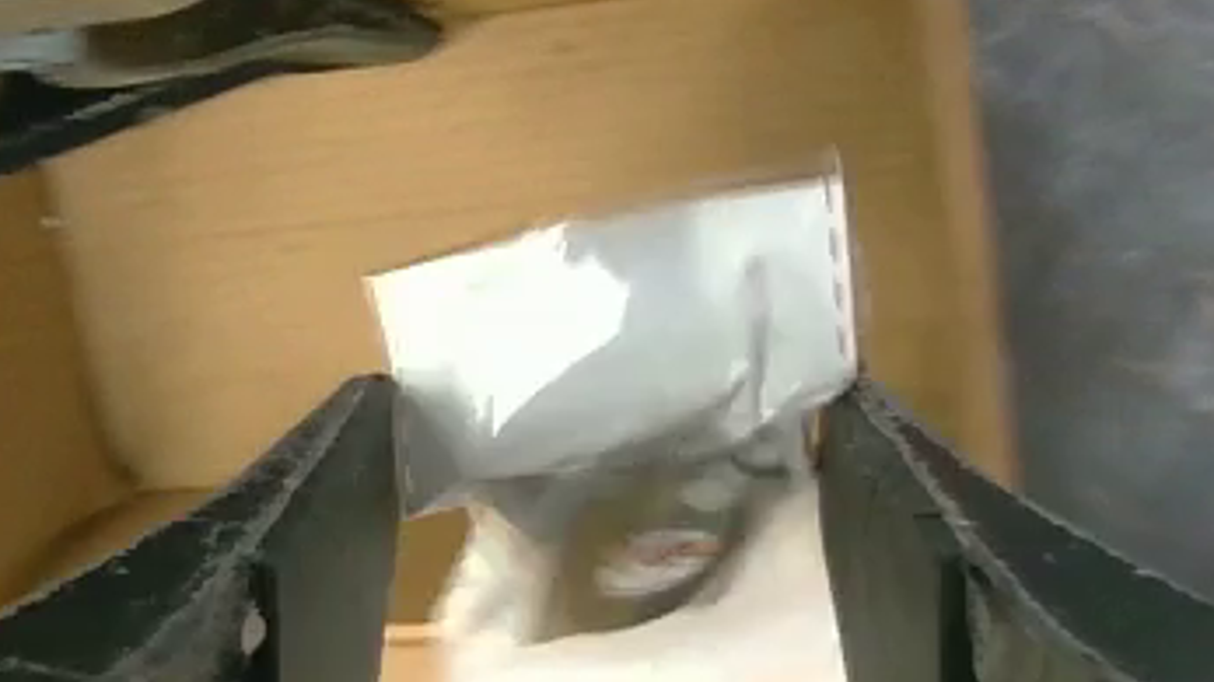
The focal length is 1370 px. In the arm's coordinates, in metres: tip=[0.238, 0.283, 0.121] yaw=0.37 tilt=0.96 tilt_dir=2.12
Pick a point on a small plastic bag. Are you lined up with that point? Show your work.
Small plastic bag: at (613, 379)
Going straight down, the gripper lands at: (606, 410)
Error right in the image ≈ 0.004 m
Error up in the image ≈ 0.004 m
Image right, in the arm's axes = (cos(yaw), sin(yaw)) = (cos(0.37), sin(0.37)) = (0.932, 0.362)
Image up, in the arm's axes = (-sin(yaw), cos(yaw)) = (-0.362, 0.932)
Move = error right × image right + error up × image up = 0.004 × (0.932, 0.362) + 0.004 × (-0.362, 0.932) = (0.002, 0.005) m
Goal = tip + move = (0.238, 0.283) + (0.002, 0.005) = (0.240, 0.288) m
Length of the move = √(0.002² + 0.005²) = 0.005 m
Lined up (within 0.02 m)? 0.005 < 0.02, so yes
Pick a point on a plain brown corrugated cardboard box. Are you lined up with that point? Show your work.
Plain brown corrugated cardboard box: at (99, 327)
Going straight down, the gripper lands at: (606, 410)
Error right in the image ≈ -0.137 m
Error up in the image ≈ 0.010 m
Image right, in the arm's axes = (cos(yaw), sin(yaw)) = (cos(0.37), sin(0.37)) = (0.932, 0.362)
Image up, in the arm's axes = (-sin(yaw), cos(yaw)) = (-0.362, 0.932)
Move = error right × image right + error up × image up = -0.137 × (0.932, 0.362) + 0.010 × (-0.362, 0.932) = (-0.131, -0.040) m
Goal = tip + move = (0.238, 0.283) + (-0.131, -0.040) = (0.107, 0.243) m
Length of the move = √((-0.131)² + (-0.040)²) = 0.137 m
Lined up (within 0.02 m)? 0.137 ≥ 0.02, so no
